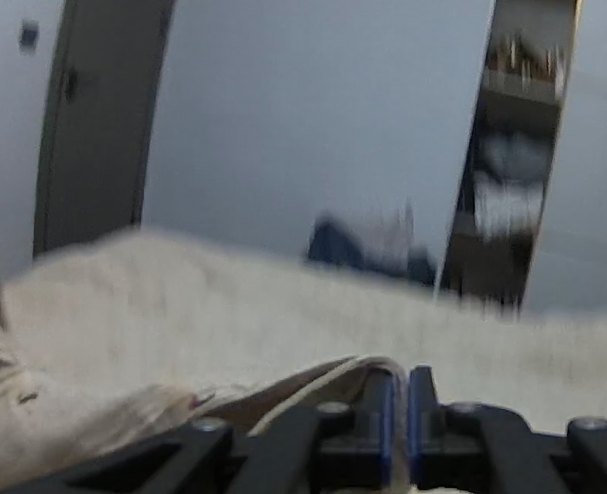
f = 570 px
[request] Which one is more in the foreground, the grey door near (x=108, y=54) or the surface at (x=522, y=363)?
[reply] The surface at (x=522, y=363)
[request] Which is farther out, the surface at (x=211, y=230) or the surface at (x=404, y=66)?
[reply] The surface at (x=211, y=230)
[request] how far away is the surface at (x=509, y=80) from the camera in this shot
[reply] 2.12 meters
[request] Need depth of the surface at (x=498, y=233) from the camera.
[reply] 2.13 meters
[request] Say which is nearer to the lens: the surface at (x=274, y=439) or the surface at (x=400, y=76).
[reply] The surface at (x=274, y=439)
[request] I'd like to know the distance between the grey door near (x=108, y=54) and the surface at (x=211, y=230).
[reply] 1.02 meters
